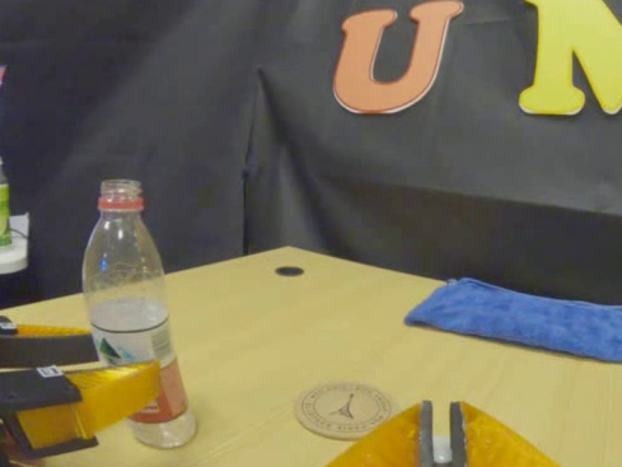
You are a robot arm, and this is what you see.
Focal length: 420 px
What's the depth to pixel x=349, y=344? About 48.3 cm
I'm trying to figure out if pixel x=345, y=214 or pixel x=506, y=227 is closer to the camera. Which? Pixel x=506, y=227
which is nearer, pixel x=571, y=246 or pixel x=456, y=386 Pixel x=456, y=386
